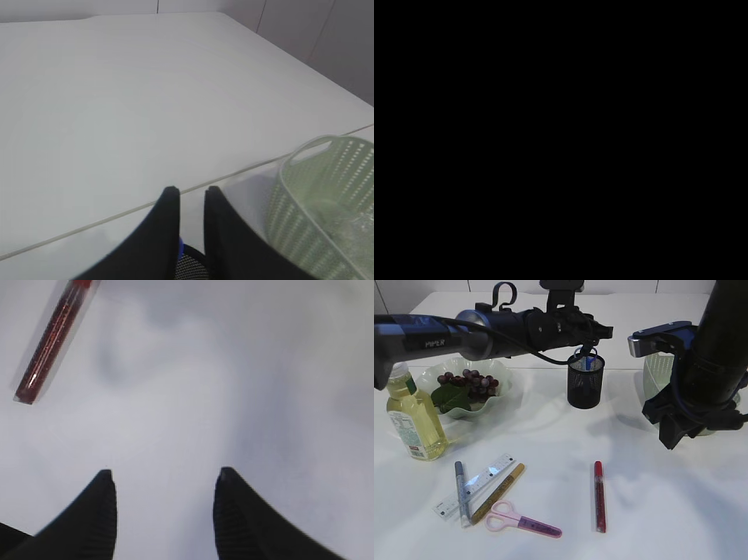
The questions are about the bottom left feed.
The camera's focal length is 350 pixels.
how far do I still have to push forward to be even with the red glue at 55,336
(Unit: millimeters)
149

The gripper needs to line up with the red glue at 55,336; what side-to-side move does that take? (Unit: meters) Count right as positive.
-0.07

